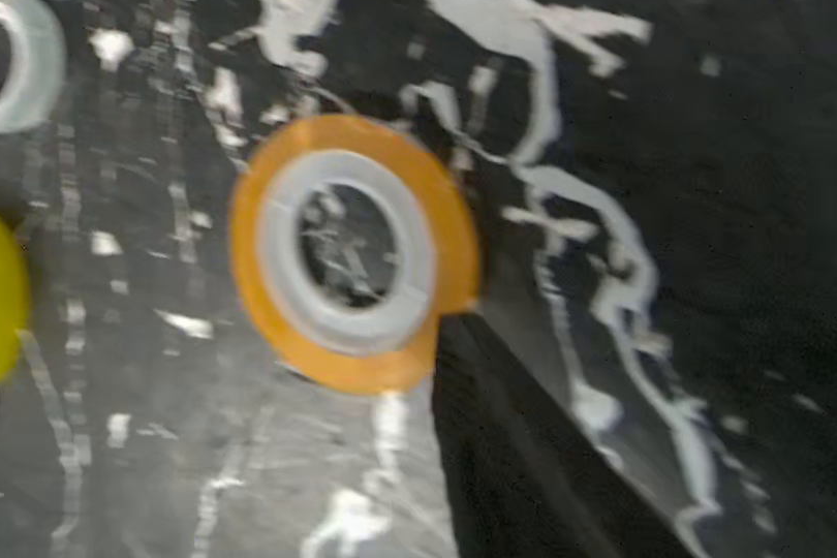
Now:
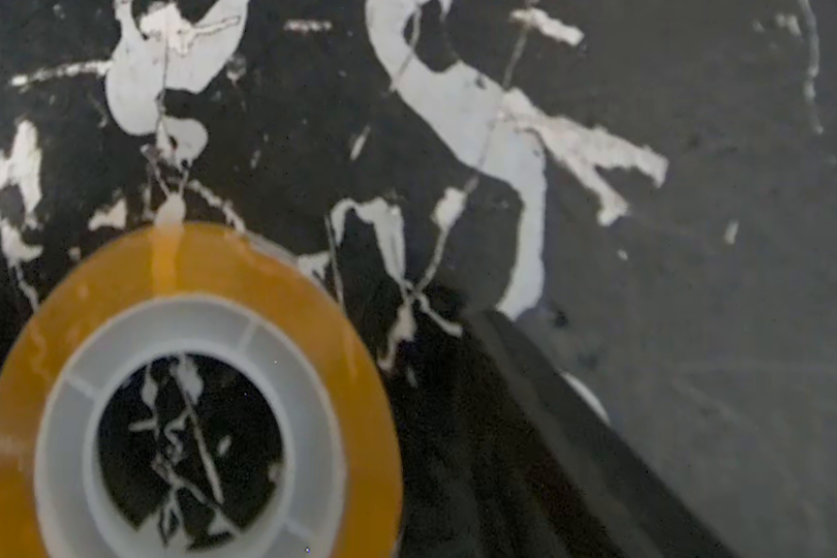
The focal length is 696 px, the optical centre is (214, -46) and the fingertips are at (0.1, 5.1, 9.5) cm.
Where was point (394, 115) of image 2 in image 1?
[435, 26]
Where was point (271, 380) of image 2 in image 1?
[383, 197]
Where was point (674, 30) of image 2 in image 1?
out of view
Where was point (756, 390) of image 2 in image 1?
[750, 183]
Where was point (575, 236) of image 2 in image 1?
[577, 86]
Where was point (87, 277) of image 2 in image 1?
[271, 149]
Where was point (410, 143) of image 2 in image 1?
[449, 42]
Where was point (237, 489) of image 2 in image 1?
[372, 269]
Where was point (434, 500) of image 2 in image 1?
[500, 274]
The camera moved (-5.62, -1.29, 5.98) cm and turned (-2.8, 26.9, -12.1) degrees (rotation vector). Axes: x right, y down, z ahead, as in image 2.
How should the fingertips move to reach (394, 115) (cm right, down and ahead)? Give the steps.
In image 1: (435, 26)
Lens distortion: small
Without the rotation = (435, 26) rotated by (2.8, -26.9, 12.1) degrees = (87, -1)
Disparity in x = 87 - 394 = -307 px
Pixels from centre = 87 - 214 = -127 px
Depth = (focal length * move right - pixels from centre * move ahead) / disparity = (696 * (-5.62) - (-127) * 5.98) / (-307) = (-3911.52 - (-759.46)) / (-307) = -3152.06 / (-307) = 10.3 cm
Right of the camera ≈ 2.7 cm
Down from the camera ≈ 2.2 cm
From the fingertips = (right, down, depth) - fingertips = (2.7, 2.2, 10.3) - (0.1, 5.1, 9.5) = (2.6, -2.9, 0.8) cm
Between the fingers? no
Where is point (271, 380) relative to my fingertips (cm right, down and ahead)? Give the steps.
In image 1: (383, 197)
Lens distortion: small
Without the rotation = (383, 197) rotated by (2.8, -26.9, 12.1) degrees = (1, 157)
Disparity in x = 1 - 271 = -270 px
Pixels from centre = 1 - 214 = -213 px
Depth = (focal length * move right - pixels from centre * move ahead) / disparity = (696 * (-5.62) - (-213) * 5.98) / (-270) = (-3911.52 - (-1273.74)) / (-270) = -2637.78 / (-270) = 9.8 cm
Right of the camera ≈ 0.8 cm
Down from the camera ≈ 5.6 cm
From the fingertips = (right, down, depth) - fingertips = (0.8, 5.6, 9.8) - (0.1, 5.1, 9.5) = (0.7, 0.5, 0.3) cm
Between the fingers? yes
